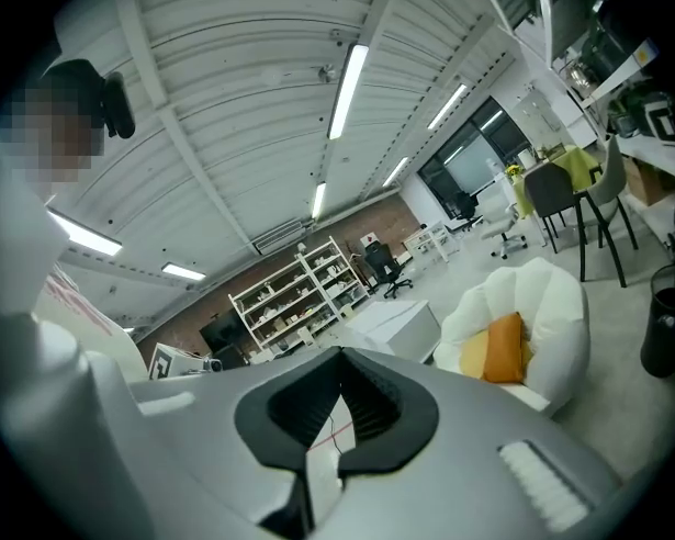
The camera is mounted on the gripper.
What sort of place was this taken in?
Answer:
It was taken indoors, in a big open workspace with a pale floor and a white ribbed ceiling.
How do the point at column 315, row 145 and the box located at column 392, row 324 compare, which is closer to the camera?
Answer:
Of the point at column 315, row 145 and the box located at column 392, row 324, the one in front from the camera's view is the box located at column 392, row 324.
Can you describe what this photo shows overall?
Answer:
A gripper with dark jaws fills the bottom of a wide, tilted view of a large room. Beyond it are a white padded armchair with cushions, a white shelving unit full of items, several other chairs and a table with a yellow-green cloth. A person with a blurred-out face is partly visible at the left edge.
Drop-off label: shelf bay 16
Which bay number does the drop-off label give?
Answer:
Bay 16
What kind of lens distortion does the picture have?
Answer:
Strong fisheye distortion with dark corners
